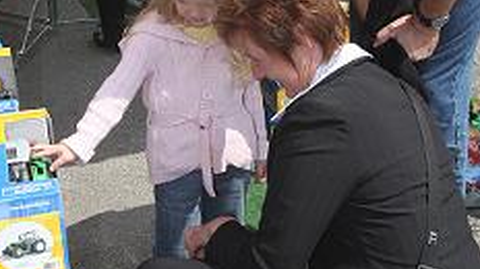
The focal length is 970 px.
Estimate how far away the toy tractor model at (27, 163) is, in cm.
261.7
